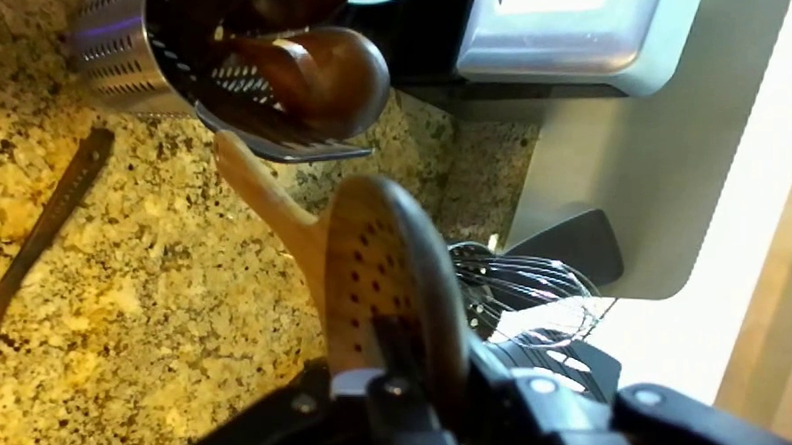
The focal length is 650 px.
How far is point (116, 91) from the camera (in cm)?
50.3
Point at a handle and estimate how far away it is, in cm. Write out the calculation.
Position in the image: (96, 146)
Edges: (6, 298), (106, 129)
Size in pixels = √((106 − 6)² + (298 − 129)²) = 196 px
Actual size ≈ 16.8 cm
Depth = focal length × actual size / size in pixels = 650 × 16.8 / 196 = 55.7 cm
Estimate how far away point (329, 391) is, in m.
0.129
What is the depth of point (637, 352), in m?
0.598
